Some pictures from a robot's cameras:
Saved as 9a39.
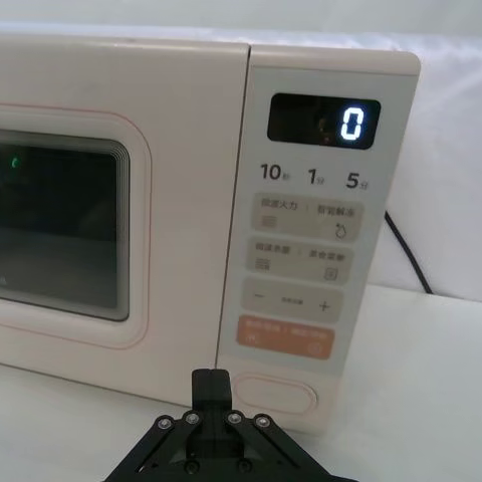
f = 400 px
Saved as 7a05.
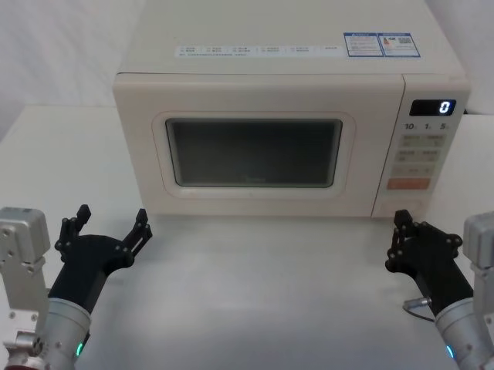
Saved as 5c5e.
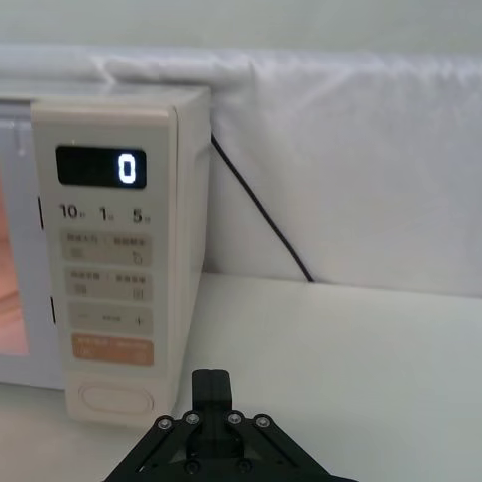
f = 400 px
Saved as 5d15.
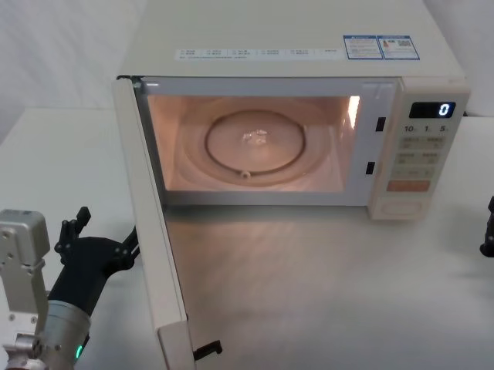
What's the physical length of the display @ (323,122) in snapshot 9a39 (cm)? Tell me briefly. 5.2 cm end to end.
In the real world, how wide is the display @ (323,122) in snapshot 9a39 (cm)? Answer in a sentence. It measures about 2.3 cm.
